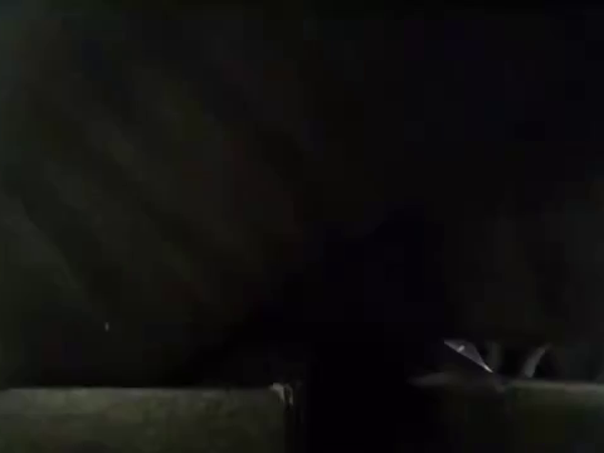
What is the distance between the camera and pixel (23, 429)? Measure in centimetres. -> 3.4 cm
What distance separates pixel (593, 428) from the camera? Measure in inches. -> 1.4 in
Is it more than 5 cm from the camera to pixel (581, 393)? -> no
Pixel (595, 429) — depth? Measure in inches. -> 1.4 in
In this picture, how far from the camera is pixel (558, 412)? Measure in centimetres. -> 3.6 cm
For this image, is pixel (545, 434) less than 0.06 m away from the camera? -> yes
